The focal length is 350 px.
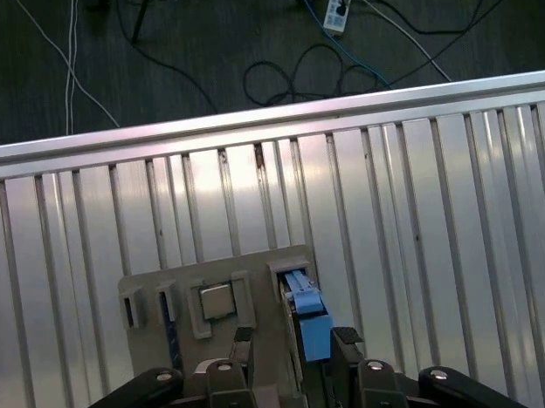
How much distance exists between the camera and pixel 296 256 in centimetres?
36.7

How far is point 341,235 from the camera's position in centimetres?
38.5

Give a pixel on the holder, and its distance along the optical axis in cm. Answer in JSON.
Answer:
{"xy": [217, 273], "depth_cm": 36.5}

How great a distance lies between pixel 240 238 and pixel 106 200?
15.1cm

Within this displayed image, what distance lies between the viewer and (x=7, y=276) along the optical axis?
0.37 m

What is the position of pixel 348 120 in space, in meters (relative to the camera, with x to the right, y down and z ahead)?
(0.085, -0.093, 0.387)

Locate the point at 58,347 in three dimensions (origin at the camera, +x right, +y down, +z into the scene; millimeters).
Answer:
(-230, 154, 364)

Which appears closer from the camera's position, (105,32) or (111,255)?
(111,255)

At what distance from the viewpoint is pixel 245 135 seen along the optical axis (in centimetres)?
38.2

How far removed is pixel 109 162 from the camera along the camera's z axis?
1.239 feet

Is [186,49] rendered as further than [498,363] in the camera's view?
Yes

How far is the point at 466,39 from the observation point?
128.8cm

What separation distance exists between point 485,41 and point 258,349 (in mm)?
1449

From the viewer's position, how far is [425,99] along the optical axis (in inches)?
15.43

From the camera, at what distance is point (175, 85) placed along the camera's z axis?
4.031 feet

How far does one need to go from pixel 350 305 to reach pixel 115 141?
0.31 metres

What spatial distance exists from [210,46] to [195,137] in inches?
38.86
